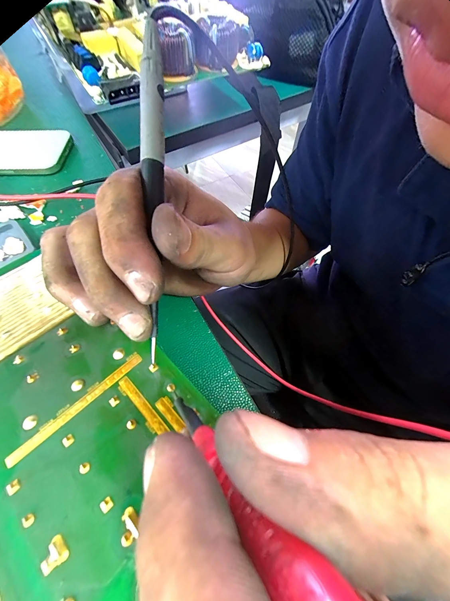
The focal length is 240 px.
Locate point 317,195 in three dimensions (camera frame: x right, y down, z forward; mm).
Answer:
(104, -119, 272)

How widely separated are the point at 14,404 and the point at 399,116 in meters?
0.273

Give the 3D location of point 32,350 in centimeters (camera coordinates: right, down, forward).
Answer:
(-7.7, 2.0, 9.7)

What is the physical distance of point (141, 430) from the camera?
0.273 ft

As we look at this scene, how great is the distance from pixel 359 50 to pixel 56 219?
282 millimetres

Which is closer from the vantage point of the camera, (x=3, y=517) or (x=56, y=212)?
(x=3, y=517)

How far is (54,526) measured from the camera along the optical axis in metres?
0.069

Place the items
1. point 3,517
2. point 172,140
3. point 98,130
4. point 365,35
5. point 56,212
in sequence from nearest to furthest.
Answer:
point 3,517 < point 365,35 < point 56,212 < point 172,140 < point 98,130

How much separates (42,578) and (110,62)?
0.357 meters

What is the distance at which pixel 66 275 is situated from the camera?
0.314ft

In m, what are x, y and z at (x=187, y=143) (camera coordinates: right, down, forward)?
(-0.052, -0.219, 0.336)

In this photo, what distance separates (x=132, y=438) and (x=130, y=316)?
42 mm

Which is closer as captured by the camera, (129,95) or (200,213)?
(200,213)

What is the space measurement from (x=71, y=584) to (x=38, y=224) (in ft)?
0.808

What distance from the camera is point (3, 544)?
0.066 metres

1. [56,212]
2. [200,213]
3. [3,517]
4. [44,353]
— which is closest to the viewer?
[3,517]

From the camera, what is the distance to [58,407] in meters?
0.086

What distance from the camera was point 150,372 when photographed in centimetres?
9.4

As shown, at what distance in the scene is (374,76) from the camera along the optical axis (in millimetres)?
177

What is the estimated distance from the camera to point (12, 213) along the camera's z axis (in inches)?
8.89

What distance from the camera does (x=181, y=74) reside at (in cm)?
25.3

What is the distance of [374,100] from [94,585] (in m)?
0.295
